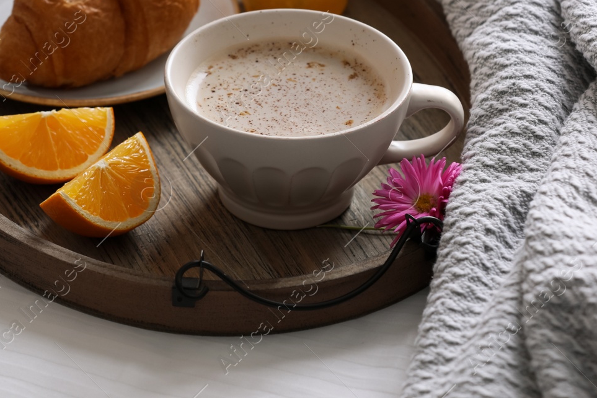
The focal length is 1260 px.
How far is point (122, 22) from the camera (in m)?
0.727
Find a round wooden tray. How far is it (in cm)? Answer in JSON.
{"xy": [185, 187], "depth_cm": 66.7}
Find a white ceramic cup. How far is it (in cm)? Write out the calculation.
Location: (314, 158)
Edges: (177, 123), (463, 116)
Apparent span = sqrt((463 - 177)^2 + (123 - 116)^2) = 286 px
Actual span: about 14.1 cm
Distance = focal length * actual span / apparent span = 1260 * 14.1 / 286 = 62.1 cm
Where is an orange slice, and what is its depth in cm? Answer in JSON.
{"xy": [46, 142], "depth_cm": 66.0}
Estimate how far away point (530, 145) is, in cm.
62.2
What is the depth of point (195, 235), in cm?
63.8
